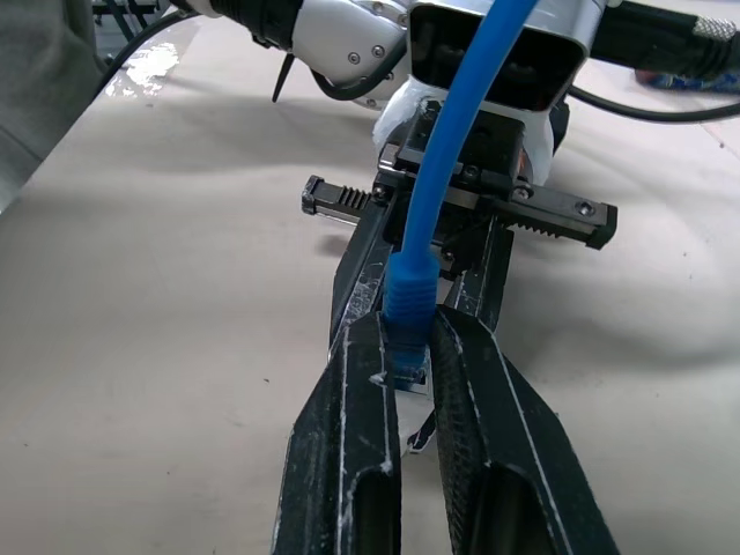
What's the range from the camera to the spot at pixel 631,391, in centimetres? Roughly 14.2cm
Where along the depth axis is the spot at pixel 370,374, counting from the camera, in centimetres? Roughly 7.0cm
How far is it from the spot at pixel 517,147 over to the spot at pixel 698,367, in centimetres? Roughly 9.7cm
between the spot at pixel 98,285 and the spot at pixel 423,227 which is further from camera The spot at pixel 98,285
The spot at pixel 168,110 is how far from the camera, in centimetres? Roughly 25.6cm
